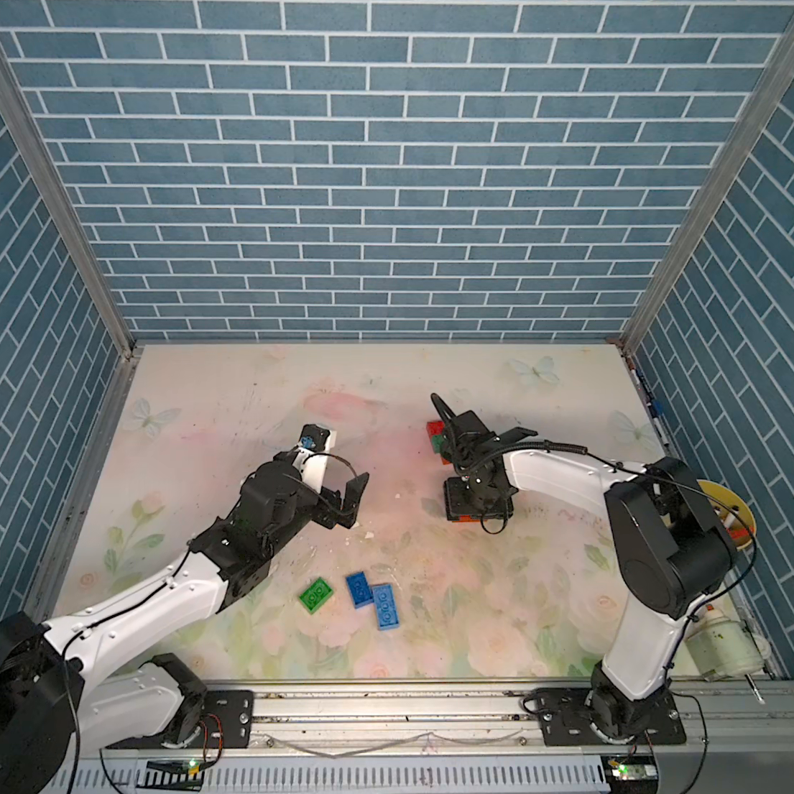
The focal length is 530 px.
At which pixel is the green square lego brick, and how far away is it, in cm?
(314, 597), 85.2 cm
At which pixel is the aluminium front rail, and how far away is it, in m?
(207, 720), 0.743 m
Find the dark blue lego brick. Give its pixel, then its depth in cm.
(358, 584), 86.8 cm
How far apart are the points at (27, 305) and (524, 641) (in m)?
0.988
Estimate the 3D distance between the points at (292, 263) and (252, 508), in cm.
63.2
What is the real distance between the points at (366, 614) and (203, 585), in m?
0.375
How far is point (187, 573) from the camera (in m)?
0.564
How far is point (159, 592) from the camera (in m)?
0.526
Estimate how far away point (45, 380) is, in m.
0.949
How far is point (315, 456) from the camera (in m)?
0.697
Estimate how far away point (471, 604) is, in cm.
86.2
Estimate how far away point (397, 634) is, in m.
0.830
